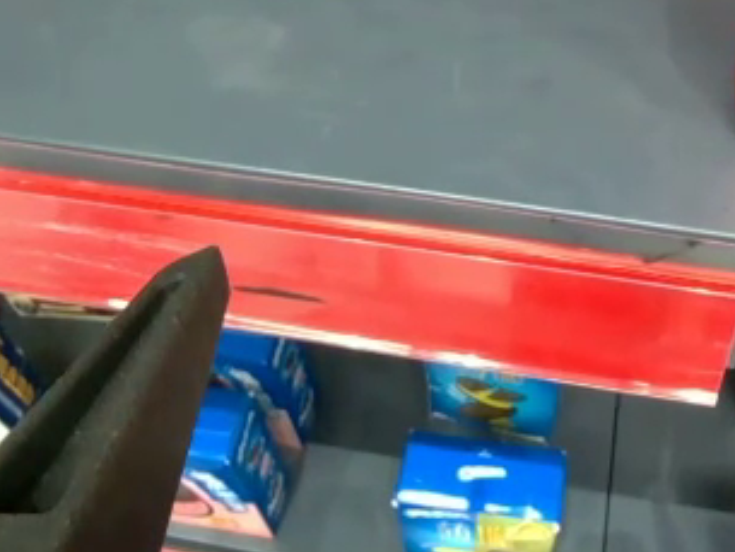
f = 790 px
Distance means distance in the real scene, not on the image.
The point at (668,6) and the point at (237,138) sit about 15.3 centimetres from each other.
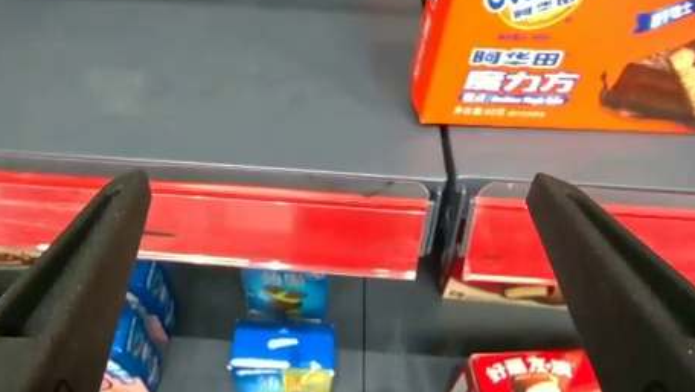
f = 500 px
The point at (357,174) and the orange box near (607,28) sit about 12.0 centimetres from each other.
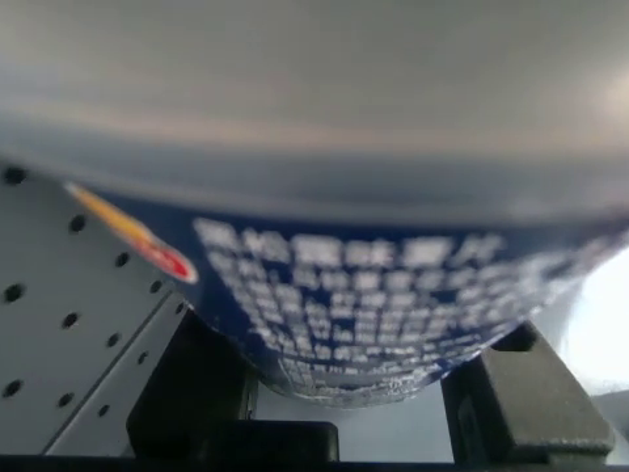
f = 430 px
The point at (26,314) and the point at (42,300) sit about 0.5 centimetres from each other.
